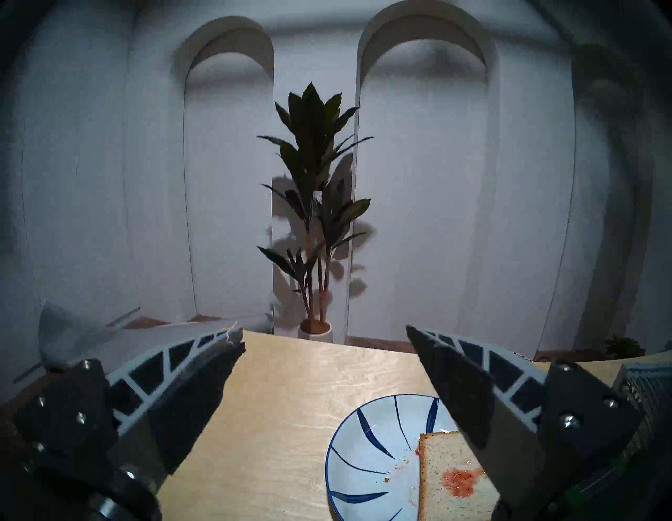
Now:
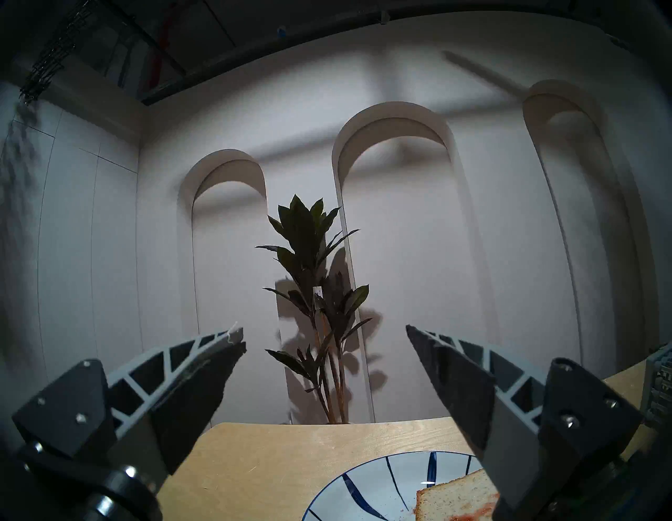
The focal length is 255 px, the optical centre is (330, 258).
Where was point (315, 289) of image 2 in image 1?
[315, 194]
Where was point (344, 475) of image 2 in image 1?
[358, 410]
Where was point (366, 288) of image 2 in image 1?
[366, 202]
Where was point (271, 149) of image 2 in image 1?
[287, 22]
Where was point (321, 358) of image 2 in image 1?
[310, 262]
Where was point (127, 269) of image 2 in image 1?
[113, 145]
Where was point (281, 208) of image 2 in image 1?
[291, 96]
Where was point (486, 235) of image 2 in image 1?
[501, 175]
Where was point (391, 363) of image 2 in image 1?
[373, 276]
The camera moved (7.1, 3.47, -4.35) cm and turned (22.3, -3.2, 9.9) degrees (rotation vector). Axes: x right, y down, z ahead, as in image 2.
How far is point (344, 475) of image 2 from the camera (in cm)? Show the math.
Same point in image 1: (358, 410)
Lens distortion: too large to triangulate
Estimated depth ≈ 23.8 cm
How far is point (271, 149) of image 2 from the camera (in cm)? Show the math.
Same point in image 1: (287, 22)
Lens distortion: too large to triangulate
Estimated depth ≈ 177.6 cm
